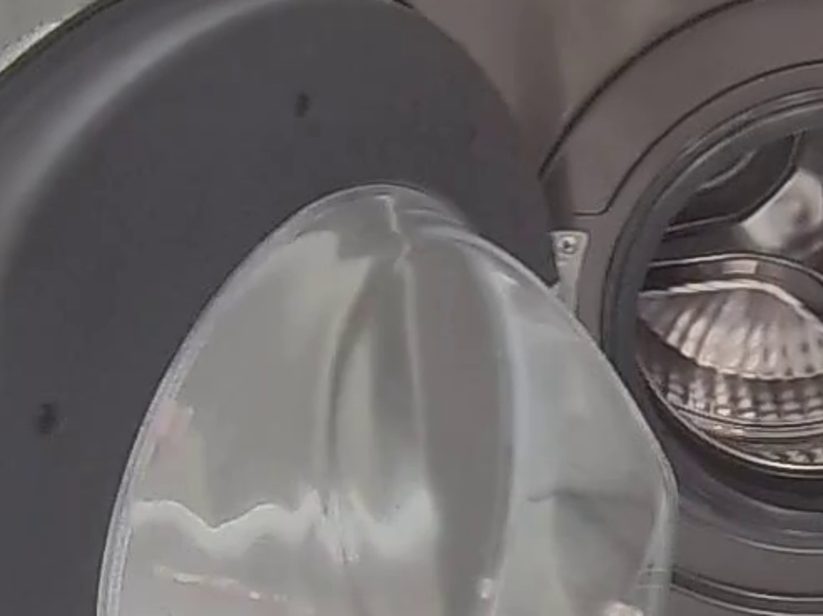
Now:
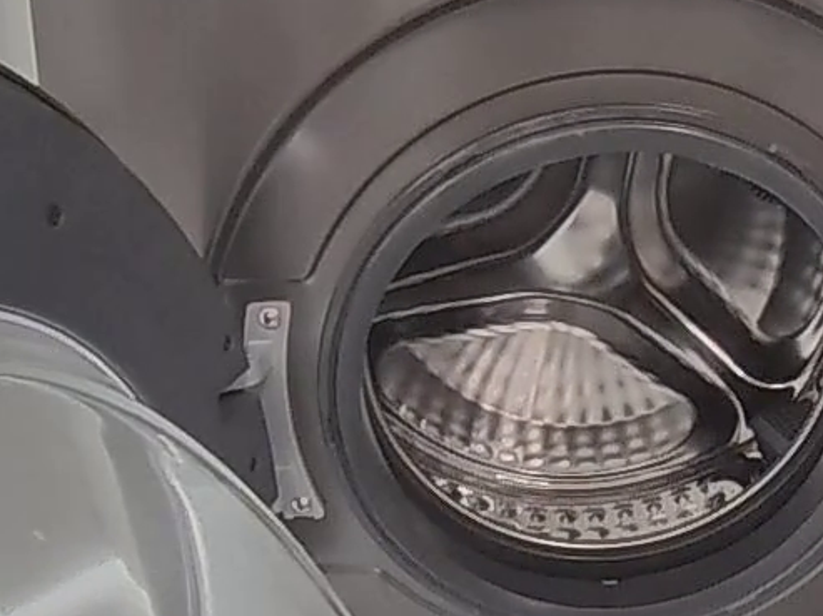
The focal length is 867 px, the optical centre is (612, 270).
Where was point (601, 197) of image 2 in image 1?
[807, 176]
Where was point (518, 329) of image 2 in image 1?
[725, 288]
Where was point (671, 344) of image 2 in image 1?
out of view
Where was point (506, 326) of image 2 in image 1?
[717, 284]
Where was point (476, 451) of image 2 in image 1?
[689, 389]
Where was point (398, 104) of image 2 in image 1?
[689, 77]
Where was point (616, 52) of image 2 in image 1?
out of view
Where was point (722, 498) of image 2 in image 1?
out of view
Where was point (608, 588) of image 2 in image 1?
[813, 500]
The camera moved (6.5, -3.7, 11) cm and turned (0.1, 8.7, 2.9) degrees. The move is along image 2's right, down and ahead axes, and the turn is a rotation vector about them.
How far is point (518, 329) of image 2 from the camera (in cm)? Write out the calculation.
Match in image 1: (725, 288)
Lens distortion: small
Corrected for the turn = (725, 288) rotated by (-0.1, -8.7, -2.9) degrees = (594, 287)
Disparity in x = 594 − 518 = 76 px
Pixels from centre = 594 − 612 = -18 px
Depth = (focal length × move right − pixels from centre × move ahead) ÷ disparity = (867 × 6.5 − (-18) × 11) ÷ 76 = (5635.5 − (-198)) ÷ 76 = 5833.5 ÷ 76 = 76.8 cm
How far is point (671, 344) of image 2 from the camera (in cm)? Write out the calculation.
Match in image 1: out of view, so can't triangulate
Depth ≈ 78.0 cm
